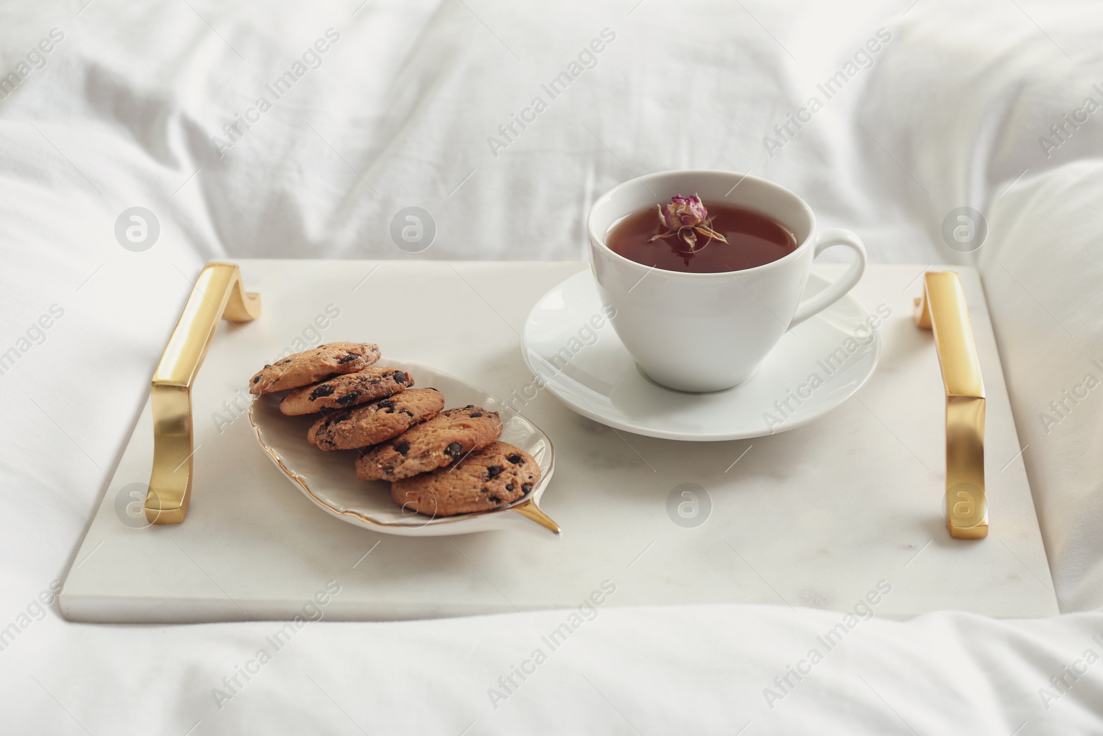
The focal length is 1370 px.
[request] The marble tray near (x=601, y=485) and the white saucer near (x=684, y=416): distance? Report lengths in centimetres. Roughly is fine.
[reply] 5cm
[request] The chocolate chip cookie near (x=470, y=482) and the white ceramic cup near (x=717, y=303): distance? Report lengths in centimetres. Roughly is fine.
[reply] 13cm
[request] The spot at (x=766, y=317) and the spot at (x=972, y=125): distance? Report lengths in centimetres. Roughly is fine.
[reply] 32cm
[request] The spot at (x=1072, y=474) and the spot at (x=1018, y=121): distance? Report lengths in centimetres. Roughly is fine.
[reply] 31cm
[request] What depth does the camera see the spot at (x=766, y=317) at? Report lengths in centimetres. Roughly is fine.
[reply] 58cm
